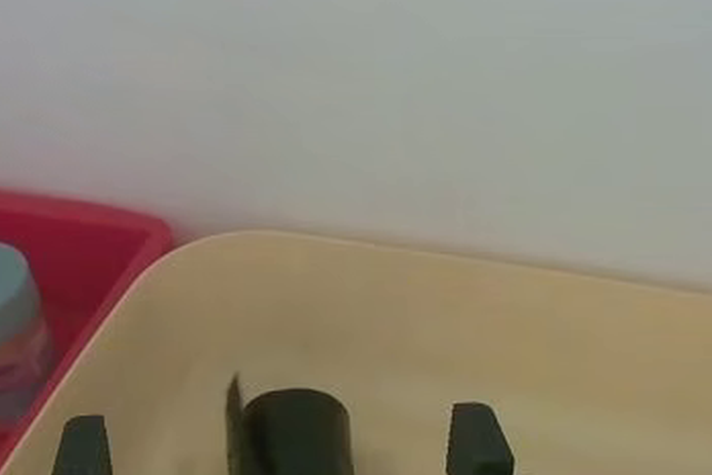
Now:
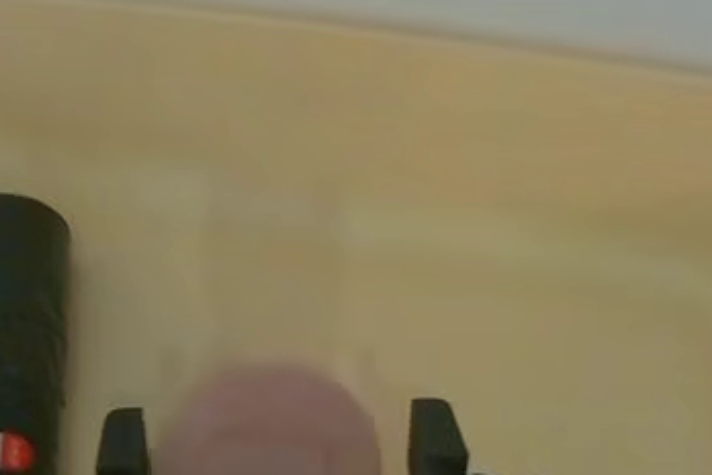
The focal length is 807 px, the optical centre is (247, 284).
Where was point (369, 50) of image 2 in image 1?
[614, 301]
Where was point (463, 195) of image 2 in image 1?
[682, 422]
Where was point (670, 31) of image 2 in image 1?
out of view
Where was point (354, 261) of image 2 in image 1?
[590, 470]
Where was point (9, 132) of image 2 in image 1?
[295, 345]
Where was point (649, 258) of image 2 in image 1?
out of view
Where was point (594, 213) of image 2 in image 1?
out of view
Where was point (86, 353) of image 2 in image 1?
out of view
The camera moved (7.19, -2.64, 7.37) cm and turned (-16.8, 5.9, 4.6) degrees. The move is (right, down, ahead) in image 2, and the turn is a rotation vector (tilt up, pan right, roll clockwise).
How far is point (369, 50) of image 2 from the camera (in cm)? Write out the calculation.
In image 1: (614, 301)
Lens distortion: small
With the camera's turn undone = (614, 301) rotated by (16.8, -5.9, -4.6) degrees = (521, 36)
Disparity in x = 521 - 369 = 152 px
Pixels from centre = 521 - 247 = 274 px
Depth = (focal length × move right - pixels from centre × move ahead) / disparity = (807 × 7.19 - 274 × 7.37) / 152 = (5802.33 - 2019.38) / 152 = 3782.95 / 152 = 24.9 cm
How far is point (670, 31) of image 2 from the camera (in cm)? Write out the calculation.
In image 1: out of view, so can't triangulate
Depth by eye ≈ 22.8 cm
